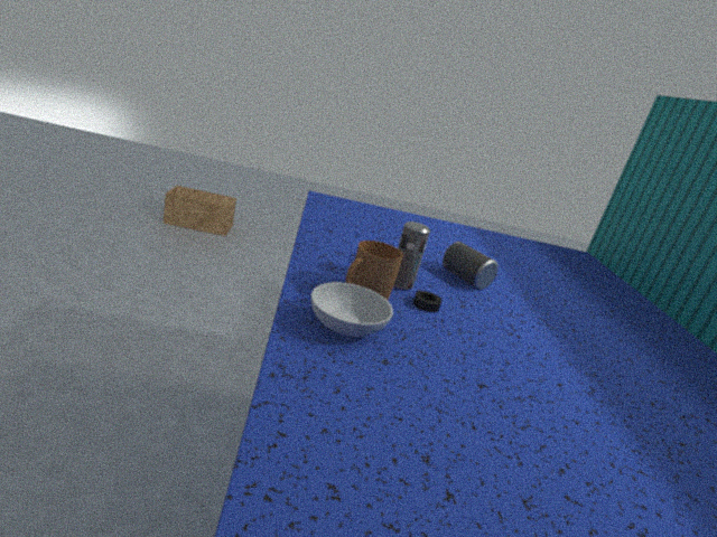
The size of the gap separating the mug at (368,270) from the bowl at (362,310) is 0.6 in.
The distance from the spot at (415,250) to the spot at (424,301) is 4.1 in.
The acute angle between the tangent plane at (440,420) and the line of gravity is 90°.
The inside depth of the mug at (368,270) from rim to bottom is 3.5 in.
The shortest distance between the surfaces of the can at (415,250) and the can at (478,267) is 5.4 in.
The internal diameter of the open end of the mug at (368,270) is 3.2 in.
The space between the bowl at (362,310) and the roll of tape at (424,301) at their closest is 4.6 in.
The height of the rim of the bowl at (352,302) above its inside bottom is 1.5 in.
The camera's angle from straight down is 67°.
